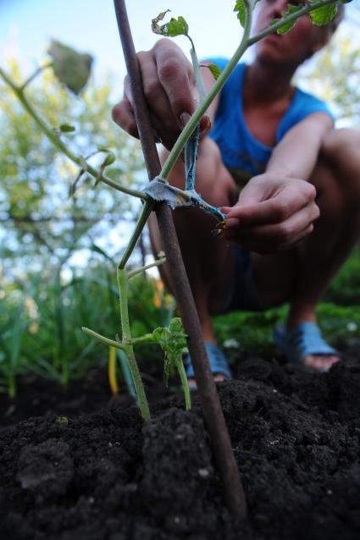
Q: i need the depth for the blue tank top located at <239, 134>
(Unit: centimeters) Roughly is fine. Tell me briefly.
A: The blue tank top located at <239, 134> has a depth from the camera of 140 centimeters.
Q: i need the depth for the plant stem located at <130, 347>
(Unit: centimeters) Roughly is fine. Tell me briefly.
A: The plant stem located at <130, 347> has a depth from the camera of 64 centimeters.
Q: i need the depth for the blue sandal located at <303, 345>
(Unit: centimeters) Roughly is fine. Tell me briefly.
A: The blue sandal located at <303, 345> has a depth from the camera of 125 centimeters.
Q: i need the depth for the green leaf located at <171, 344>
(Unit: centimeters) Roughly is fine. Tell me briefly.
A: The green leaf located at <171, 344> has a depth from the camera of 63 centimeters.
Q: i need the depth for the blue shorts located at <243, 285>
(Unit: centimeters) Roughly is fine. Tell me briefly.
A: The blue shorts located at <243, 285> has a depth from the camera of 150 centimeters.
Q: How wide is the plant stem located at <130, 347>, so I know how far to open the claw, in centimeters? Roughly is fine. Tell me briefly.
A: The plant stem located at <130, 347> measures 1 centimeter across.
